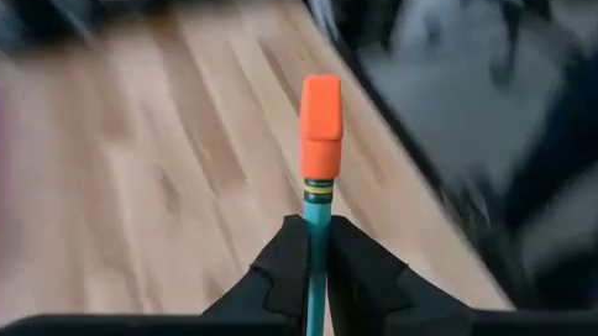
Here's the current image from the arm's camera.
> Which of the spot at pixel [300, 66] and the thin teal pencil near [315, 208] is at the greater distance from the camera?
spot at pixel [300, 66]
> Where along the depth axis is the spot at pixel [56, 124], counting from the camera, in metres? Number only.
0.448
> Check which of the spot at pixel [329, 264] and the spot at pixel [263, 79] is farther from the camera.
spot at pixel [263, 79]
> Which object lies further away from the lens, the spot at pixel [126, 143] or the spot at pixel [311, 161]?
spot at pixel [126, 143]
